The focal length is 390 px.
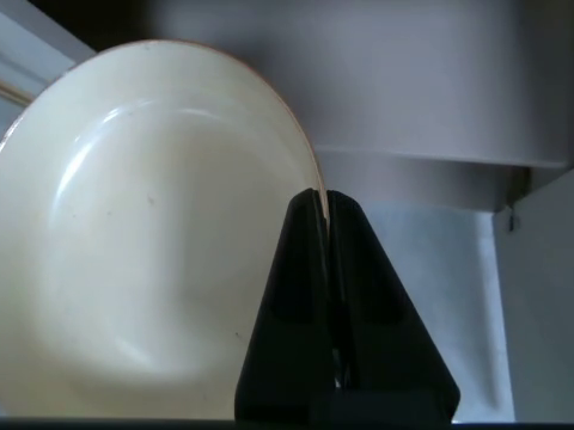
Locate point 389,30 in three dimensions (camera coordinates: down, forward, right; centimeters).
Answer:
(-21.0, 43.9, 11.6)

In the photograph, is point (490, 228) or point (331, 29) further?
point (490, 228)

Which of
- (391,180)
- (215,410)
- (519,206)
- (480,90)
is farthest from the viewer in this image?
(391,180)

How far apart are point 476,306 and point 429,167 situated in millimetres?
294

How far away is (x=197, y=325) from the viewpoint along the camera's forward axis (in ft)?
0.527

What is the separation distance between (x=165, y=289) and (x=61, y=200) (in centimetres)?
6.0

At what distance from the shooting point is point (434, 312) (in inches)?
30.34

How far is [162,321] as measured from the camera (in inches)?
6.42

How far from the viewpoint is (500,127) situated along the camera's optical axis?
15.75 inches

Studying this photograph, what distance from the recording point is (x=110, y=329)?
0.163m

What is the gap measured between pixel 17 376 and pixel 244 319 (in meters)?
0.085

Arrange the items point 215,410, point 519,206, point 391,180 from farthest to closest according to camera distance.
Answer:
point 391,180 → point 519,206 → point 215,410

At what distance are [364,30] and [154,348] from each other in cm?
42.1

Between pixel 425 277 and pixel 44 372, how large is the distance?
73.8cm

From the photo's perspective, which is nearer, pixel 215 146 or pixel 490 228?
pixel 215 146

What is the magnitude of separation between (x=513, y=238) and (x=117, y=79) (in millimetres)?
569

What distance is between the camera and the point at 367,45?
45.0 centimetres

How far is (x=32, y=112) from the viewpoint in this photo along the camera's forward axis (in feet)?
0.506

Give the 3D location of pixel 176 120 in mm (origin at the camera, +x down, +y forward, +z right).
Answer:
(-40, 167, -47)

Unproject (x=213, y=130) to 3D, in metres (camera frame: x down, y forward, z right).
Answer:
(-0.035, 0.163, -0.030)

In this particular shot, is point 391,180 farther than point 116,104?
Yes

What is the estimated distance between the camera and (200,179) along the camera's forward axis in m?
0.166

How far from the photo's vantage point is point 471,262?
0.765 meters
